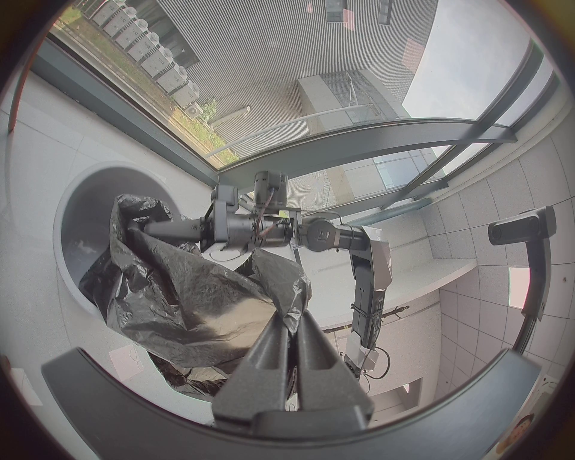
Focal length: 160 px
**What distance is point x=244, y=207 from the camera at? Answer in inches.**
I'd say 48.7 in.

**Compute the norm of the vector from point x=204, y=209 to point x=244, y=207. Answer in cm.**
Looks like 54.3 cm.

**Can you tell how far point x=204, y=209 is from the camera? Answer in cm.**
Approximately 70.5 cm.

